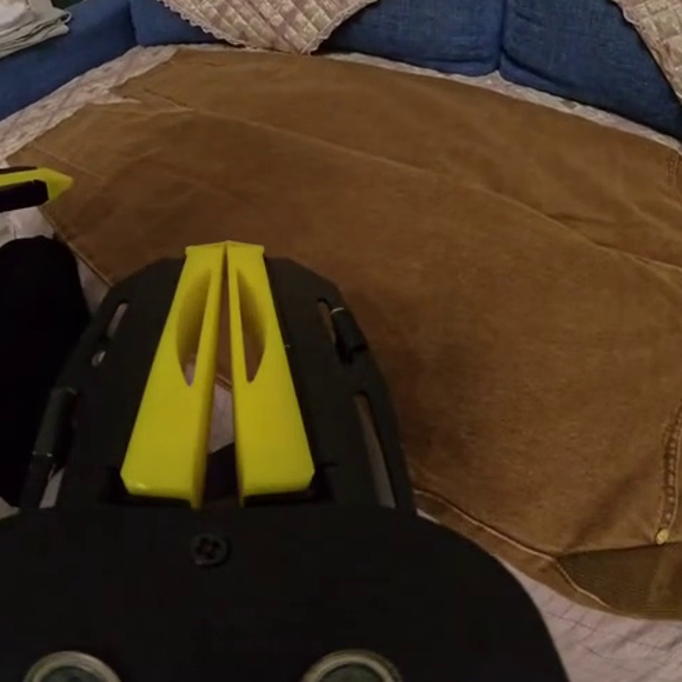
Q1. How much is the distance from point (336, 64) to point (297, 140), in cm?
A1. ~32.9 centimetres.

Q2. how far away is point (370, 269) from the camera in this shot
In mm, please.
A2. ~363 millimetres.

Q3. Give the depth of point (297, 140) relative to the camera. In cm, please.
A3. ~48.3 centimetres.

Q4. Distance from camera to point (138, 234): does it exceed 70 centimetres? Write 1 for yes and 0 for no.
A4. 0

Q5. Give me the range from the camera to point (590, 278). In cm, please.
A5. ~33.7 centimetres.

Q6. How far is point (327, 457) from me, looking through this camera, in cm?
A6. ~7.1 centimetres.

